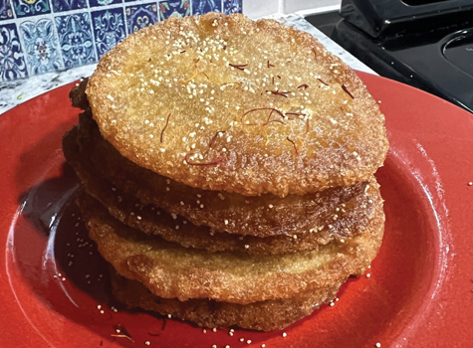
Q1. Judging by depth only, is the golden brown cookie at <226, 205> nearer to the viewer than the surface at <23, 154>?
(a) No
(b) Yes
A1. (b) Yes

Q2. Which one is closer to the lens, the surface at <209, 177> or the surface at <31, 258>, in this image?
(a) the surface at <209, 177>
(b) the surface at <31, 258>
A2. (a) the surface at <209, 177>

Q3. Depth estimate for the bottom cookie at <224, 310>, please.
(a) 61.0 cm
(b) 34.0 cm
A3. (b) 34.0 cm

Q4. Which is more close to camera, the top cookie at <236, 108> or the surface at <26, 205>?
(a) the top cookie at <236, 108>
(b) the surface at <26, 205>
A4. (a) the top cookie at <236, 108>

